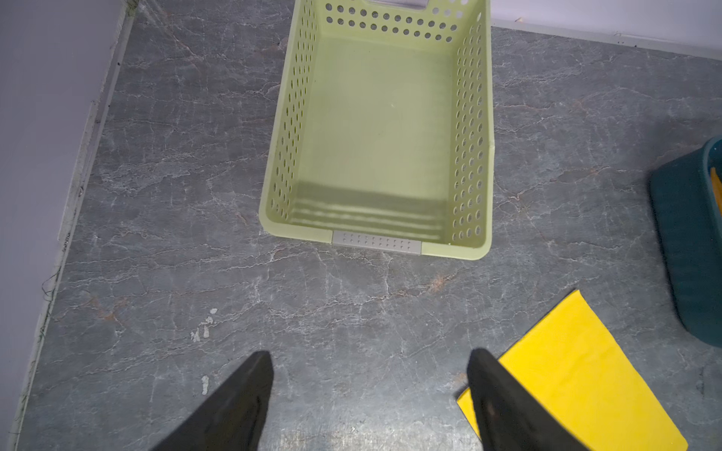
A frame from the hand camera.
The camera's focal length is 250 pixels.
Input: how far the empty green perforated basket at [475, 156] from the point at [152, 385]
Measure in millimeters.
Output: 404 millimeters
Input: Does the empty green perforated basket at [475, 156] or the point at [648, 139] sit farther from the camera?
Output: the point at [648, 139]
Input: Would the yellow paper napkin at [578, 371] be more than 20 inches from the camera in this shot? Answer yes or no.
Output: no
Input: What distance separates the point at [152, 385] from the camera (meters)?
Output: 0.261 meters
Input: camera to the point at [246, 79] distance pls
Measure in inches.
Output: 13.1 inches
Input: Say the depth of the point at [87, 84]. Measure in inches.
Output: 12.5 inches
